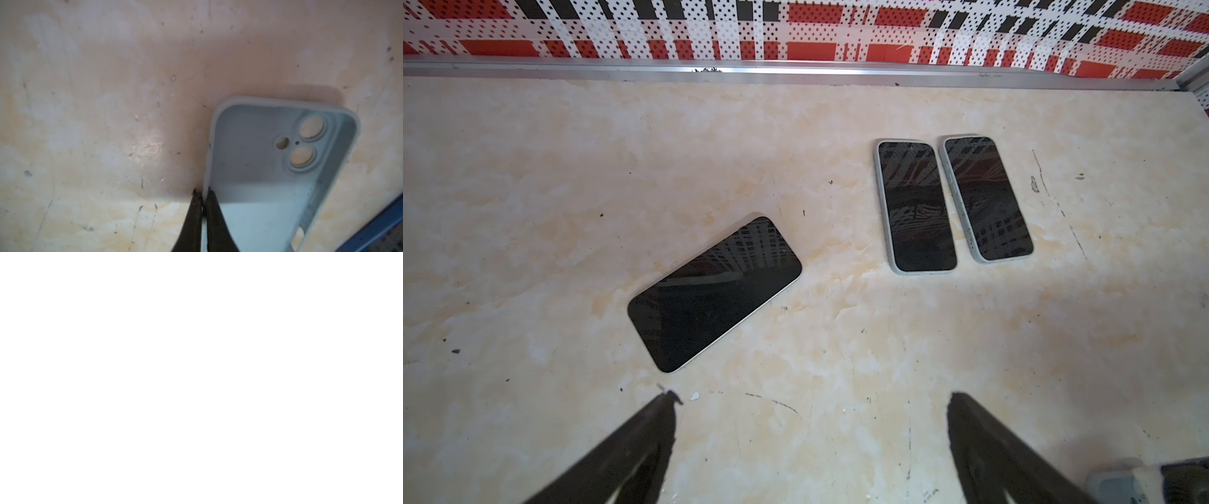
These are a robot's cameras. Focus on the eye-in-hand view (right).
Q1. lateral delta fingertips to the bare phone near 714,295
Measure in millimetres. Answer in a sentence.
A1. The lateral shift required before the jaws line up with the bare phone near 714,295 is 85 millimeters left.

Q2. What is the forward (approach-axis) distance from the jaw tips to the bare phone near 714,295 (millimetres)? Answer in a sentence.
A2. The bare phone near 714,295 lies ahead of the gripper tips, along the gripper axis, by 149 millimeters.

